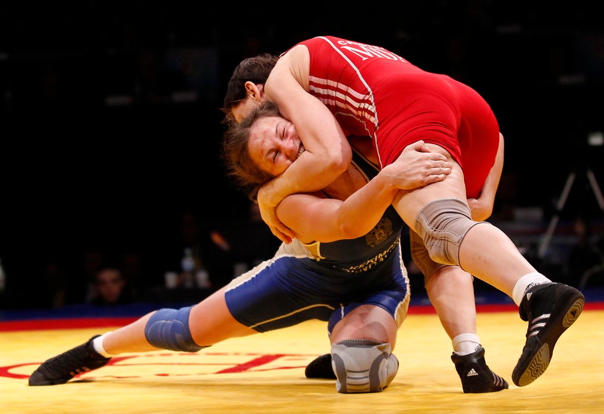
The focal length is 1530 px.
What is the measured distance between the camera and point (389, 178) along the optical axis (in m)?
3.40

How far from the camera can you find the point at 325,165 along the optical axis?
380 cm

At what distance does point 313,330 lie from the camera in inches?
309

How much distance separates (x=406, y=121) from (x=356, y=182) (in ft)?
2.29

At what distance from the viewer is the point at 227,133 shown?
4766mm

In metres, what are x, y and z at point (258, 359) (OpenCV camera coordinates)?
(-0.17, 0.59, 5.97)

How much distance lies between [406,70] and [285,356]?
240 cm

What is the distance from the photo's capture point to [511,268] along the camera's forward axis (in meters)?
3.10

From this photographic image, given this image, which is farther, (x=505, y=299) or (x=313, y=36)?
(x=313, y=36)

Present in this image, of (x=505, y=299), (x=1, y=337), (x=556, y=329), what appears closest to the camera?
(x=556, y=329)

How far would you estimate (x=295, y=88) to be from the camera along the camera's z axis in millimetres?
4070

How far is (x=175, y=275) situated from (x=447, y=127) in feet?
26.6

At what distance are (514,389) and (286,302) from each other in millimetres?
943

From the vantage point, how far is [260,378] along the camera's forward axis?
4953 millimetres

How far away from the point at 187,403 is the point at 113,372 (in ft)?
5.40

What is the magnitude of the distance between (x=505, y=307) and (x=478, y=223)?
5.79 meters

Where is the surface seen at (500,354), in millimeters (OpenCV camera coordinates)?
(722, 537, 5566)

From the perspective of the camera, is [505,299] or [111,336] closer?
[111,336]

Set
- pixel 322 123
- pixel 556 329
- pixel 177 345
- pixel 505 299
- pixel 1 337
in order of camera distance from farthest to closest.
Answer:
1. pixel 505 299
2. pixel 1 337
3. pixel 177 345
4. pixel 322 123
5. pixel 556 329

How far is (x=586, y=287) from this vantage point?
37.0 ft

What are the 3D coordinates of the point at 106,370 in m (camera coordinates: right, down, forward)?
(-0.72, 0.60, 5.64)

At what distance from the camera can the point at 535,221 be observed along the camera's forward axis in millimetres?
12758

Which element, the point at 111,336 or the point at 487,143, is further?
the point at 111,336
